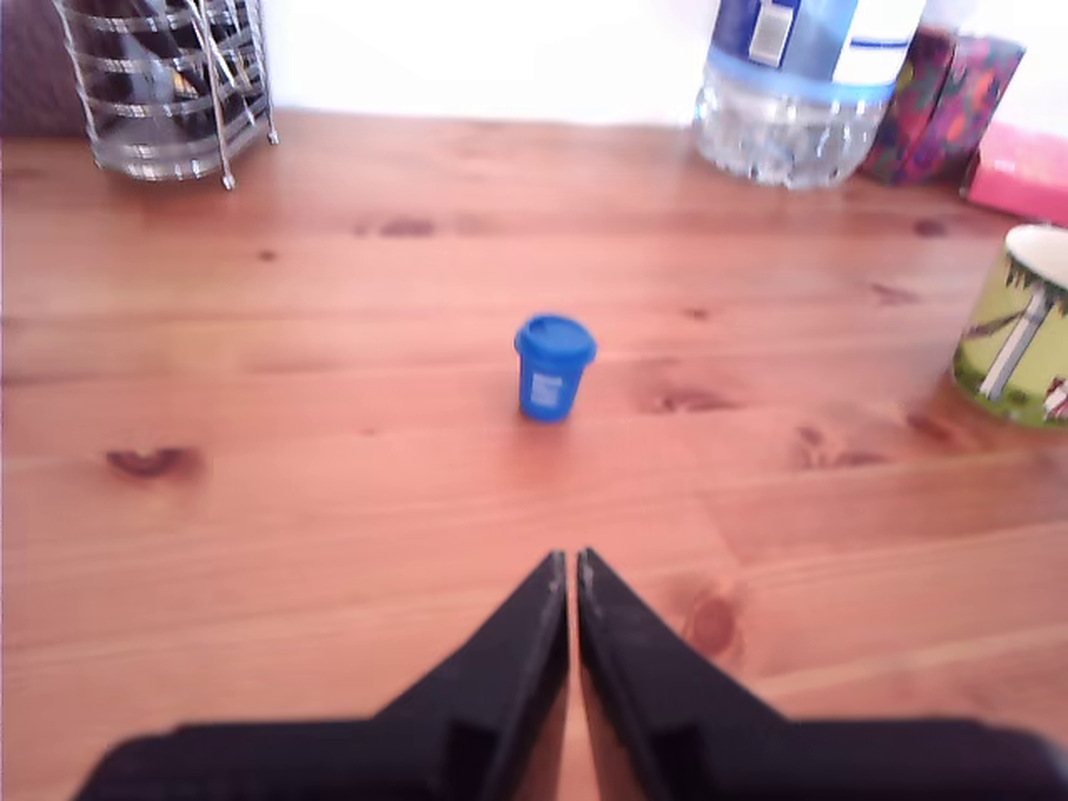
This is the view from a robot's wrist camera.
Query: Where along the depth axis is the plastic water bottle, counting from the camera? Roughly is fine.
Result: 57 cm
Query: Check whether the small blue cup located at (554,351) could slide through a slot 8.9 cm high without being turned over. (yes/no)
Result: yes
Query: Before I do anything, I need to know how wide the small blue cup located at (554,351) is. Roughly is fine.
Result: 3 cm
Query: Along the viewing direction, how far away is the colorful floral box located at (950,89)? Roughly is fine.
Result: 61 cm
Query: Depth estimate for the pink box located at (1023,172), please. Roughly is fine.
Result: 62 cm
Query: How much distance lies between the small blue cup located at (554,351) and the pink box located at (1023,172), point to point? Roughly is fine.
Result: 52 cm
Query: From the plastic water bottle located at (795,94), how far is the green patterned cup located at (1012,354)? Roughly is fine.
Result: 29 cm
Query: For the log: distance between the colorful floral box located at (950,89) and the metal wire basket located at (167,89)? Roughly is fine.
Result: 58 cm
